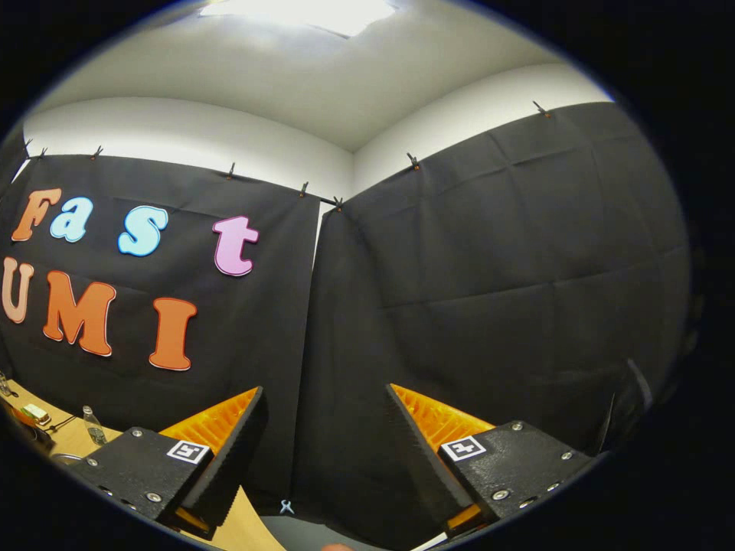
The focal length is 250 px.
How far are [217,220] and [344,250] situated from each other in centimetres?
53.5

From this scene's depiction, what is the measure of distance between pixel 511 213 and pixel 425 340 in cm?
42.6

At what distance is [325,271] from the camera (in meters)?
1.070

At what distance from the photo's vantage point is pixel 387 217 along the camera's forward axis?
878mm

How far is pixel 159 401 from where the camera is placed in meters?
0.563

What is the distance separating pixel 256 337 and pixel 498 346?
823 millimetres

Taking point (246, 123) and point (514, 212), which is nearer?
point (514, 212)

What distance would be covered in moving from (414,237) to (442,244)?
113 mm

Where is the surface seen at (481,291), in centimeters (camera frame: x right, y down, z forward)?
(27.0, 3.6, 54.8)

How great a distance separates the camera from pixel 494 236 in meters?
0.550

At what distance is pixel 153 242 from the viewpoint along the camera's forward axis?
2.109ft

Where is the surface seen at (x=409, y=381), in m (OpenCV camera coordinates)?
(0.130, 0.323, 0.636)

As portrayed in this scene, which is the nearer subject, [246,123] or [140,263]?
[140,263]

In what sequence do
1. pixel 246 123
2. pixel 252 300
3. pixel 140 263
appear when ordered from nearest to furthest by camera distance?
pixel 140 263 → pixel 252 300 → pixel 246 123

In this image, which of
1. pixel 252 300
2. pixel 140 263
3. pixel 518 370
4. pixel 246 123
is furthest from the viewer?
pixel 246 123

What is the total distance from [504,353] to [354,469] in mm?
684

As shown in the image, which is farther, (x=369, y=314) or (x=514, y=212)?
(x=369, y=314)

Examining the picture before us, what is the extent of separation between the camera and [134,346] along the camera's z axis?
1.798 feet

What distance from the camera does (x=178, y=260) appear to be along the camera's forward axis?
2.290 ft

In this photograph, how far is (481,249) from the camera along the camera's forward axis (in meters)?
0.571

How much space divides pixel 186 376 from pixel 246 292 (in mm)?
440

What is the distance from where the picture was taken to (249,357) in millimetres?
842

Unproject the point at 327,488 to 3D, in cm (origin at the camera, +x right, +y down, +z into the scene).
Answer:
(-10.0, 99.9, 67.3)
